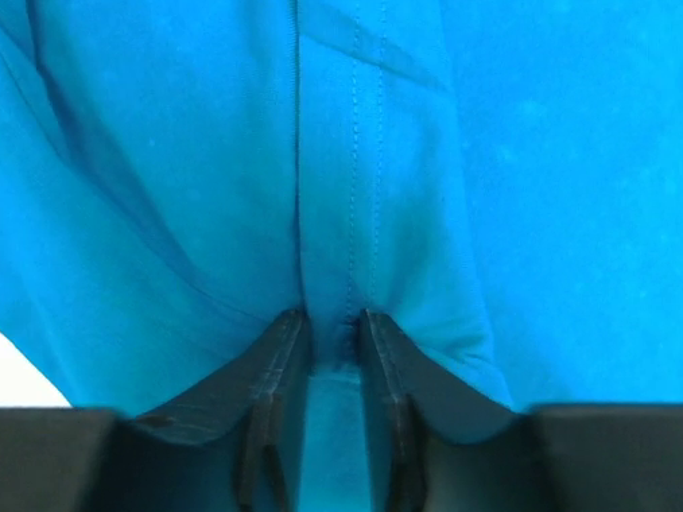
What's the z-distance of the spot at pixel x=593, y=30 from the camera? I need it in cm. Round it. 14 cm
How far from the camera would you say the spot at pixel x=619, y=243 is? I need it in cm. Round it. 15 cm
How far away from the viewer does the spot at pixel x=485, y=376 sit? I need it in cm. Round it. 15 cm
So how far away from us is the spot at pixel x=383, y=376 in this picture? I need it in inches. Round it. 4 in
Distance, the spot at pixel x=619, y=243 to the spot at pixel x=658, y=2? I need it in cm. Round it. 6 cm
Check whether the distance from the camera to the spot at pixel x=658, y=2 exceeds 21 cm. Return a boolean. false
